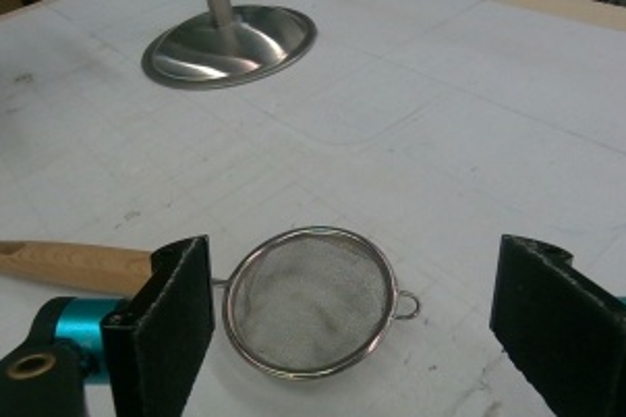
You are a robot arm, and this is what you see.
Determine the physical width of the small strainer. (in cm)
6.9 centimetres

What is the true 3D distance from the small strainer at (x=311, y=291) to the wooden handle at (x=110, y=270)? (in cm)
8.7 centimetres

